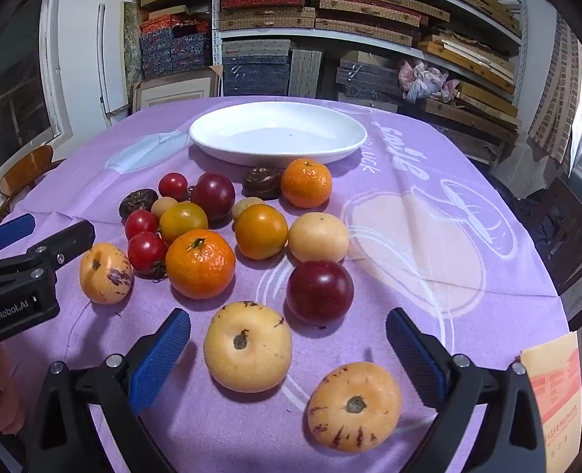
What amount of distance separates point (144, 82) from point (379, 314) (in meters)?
1.726

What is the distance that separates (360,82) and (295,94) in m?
0.381

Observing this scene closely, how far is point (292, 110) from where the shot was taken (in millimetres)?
401

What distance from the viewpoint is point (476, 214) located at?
0.249 metres

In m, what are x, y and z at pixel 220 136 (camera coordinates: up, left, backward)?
(0.156, 0.109, -0.335)

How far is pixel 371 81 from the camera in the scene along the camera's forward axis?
1.055 m

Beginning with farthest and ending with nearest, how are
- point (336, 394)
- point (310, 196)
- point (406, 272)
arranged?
point (310, 196) > point (406, 272) > point (336, 394)

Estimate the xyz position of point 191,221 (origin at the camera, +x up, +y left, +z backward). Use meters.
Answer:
(0.011, 0.071, -0.159)

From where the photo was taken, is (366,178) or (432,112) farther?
(432,112)

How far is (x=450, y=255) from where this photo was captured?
0.623ft

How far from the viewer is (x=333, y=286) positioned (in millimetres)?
124

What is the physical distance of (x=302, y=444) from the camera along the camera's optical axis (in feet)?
0.286

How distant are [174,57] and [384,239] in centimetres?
168.3

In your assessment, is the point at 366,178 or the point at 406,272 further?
the point at 366,178

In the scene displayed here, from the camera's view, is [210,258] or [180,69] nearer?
[210,258]

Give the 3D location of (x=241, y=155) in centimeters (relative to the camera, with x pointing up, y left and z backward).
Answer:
(8.5, 5.2, -23.5)

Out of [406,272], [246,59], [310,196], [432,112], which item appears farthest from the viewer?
[246,59]

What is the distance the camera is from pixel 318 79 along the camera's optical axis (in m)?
1.149

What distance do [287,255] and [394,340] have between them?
103 mm

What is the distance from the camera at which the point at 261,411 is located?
0.100 m

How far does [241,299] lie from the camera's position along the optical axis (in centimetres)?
15.0

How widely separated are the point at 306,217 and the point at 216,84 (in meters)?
1.317

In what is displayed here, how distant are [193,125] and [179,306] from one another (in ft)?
0.875
